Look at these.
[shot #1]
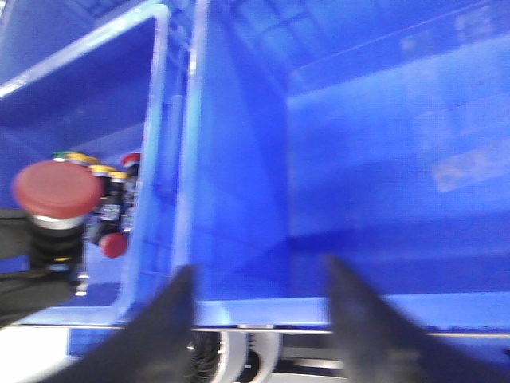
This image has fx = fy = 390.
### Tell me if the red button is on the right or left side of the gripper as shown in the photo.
Left

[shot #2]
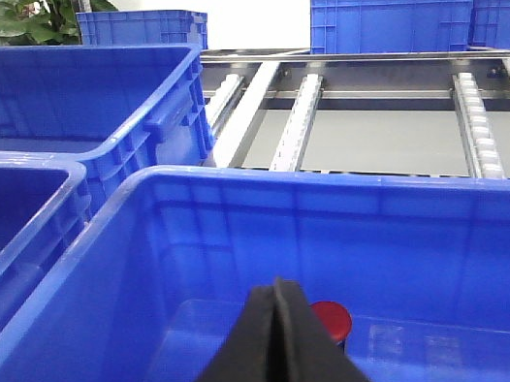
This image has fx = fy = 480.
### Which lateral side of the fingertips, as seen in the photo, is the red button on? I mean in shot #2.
Right

